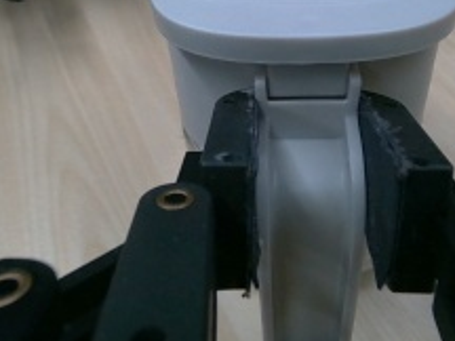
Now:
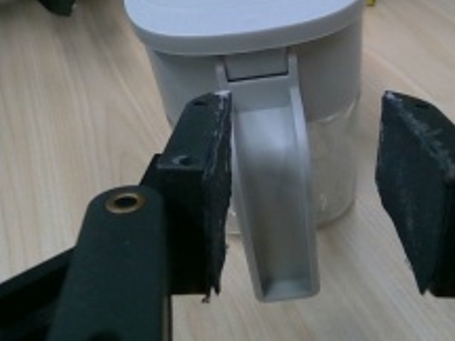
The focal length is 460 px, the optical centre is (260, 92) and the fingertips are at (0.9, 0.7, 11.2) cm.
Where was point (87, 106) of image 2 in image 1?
[29, 105]
